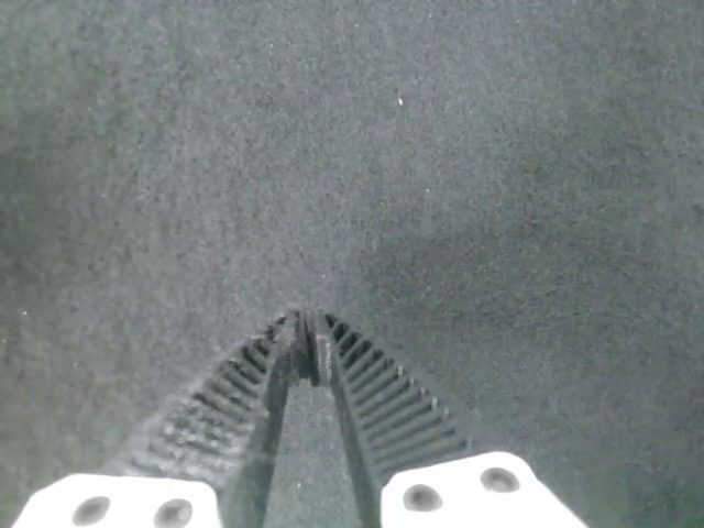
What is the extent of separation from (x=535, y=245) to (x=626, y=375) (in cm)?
4.8

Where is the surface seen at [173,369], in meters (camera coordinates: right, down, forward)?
(-0.053, 0.035, 0.155)

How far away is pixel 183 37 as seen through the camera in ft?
0.509

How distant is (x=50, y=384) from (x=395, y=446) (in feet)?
0.403

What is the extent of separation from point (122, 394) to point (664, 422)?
167mm

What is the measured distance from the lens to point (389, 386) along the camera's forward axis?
10.0 centimetres

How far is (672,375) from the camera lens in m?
0.153

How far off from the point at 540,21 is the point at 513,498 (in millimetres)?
139

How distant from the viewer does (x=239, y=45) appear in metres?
0.155

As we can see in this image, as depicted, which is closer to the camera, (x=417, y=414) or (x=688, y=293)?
(x=417, y=414)

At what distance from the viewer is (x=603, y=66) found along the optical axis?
0.504 feet

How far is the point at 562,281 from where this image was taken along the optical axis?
0.154 meters

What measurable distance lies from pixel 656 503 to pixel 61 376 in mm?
188

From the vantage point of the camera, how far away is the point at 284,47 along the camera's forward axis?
0.155 m

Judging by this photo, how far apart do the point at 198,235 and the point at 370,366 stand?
76mm

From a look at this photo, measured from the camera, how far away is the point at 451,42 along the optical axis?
0.506 feet

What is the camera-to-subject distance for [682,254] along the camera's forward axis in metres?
0.153

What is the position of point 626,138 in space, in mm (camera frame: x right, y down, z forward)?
(86, -36, 154)

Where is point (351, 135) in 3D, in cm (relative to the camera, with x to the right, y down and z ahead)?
(0.2, -3.7, 15.5)

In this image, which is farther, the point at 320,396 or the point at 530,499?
the point at 320,396
